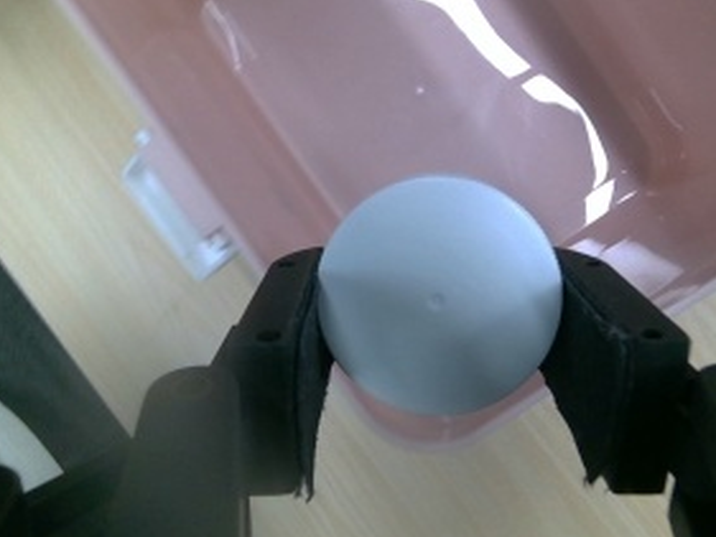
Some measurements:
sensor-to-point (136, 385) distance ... 31.5 centimeters.
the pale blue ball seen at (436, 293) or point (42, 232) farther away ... Point (42, 232).
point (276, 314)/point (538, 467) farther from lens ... Point (538, 467).
